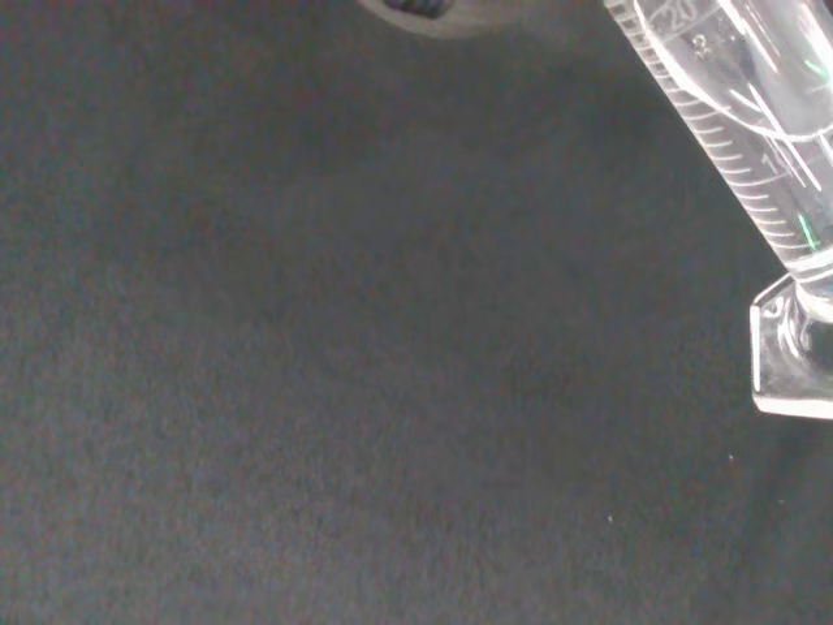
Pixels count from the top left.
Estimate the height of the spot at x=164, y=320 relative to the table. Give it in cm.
0.0 centimeters.
